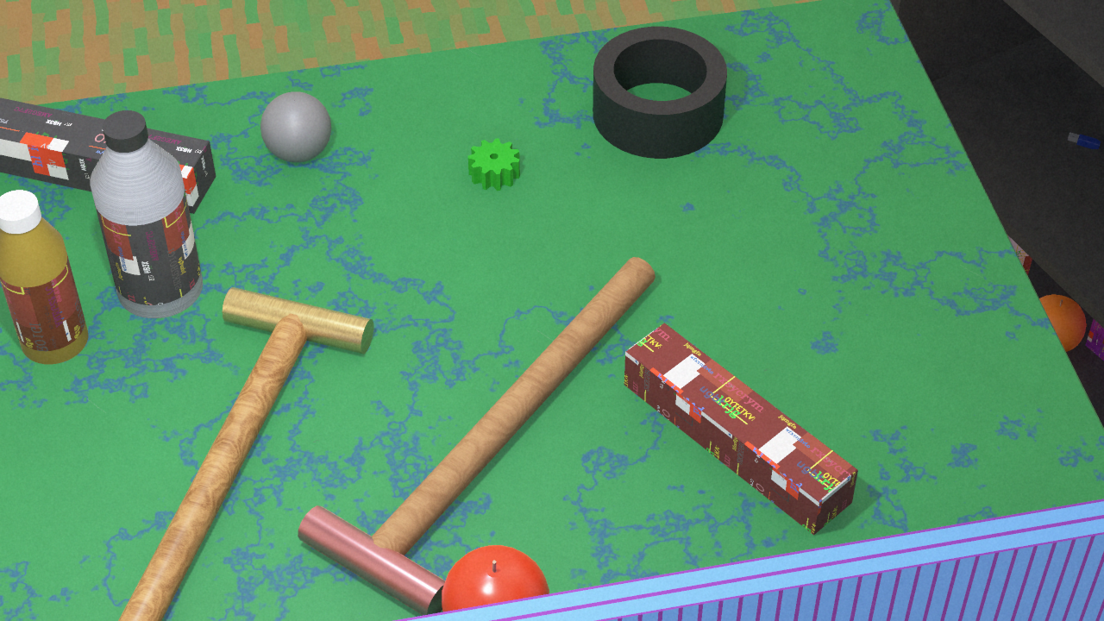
Q1. What is the distance between the camera and the point at [668, 10]?
A) 2.99 m
B) 5.26 m
A1. A)

Q2. Can you tell how far the point at [783, 508] is from the camera?
A) 1.35 m
B) 4.18 m
C) 2.38 m
A2. A)

Q3. Given 1.9 m, is the bottle near [145, 221] nearer the camera than that?
A) Yes
B) No
A3. A)

Q4. What's the depth to the hammer near [240, 430]?
A) 1.37 m
B) 0.89 m
A4. A)

Q5. For this image, determine the depth of the point at [623, 21].
A) 2.97 m
B) 4.82 m
C) 7.83 m
A5. A)

Q6. Need to know the nearer one: the ball near [296, 127] or the point at [768, 462].
A) the ball near [296, 127]
B) the point at [768, 462]
A6. B)

